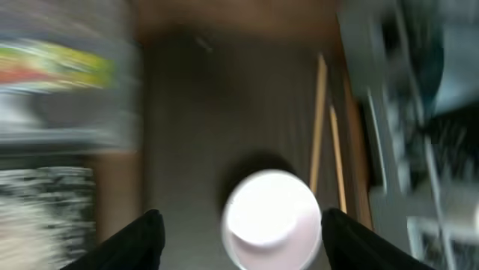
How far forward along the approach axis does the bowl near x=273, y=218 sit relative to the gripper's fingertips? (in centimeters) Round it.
18 centimeters
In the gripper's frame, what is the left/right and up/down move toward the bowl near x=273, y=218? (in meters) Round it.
right 0.04 meters, down 0.17 meters
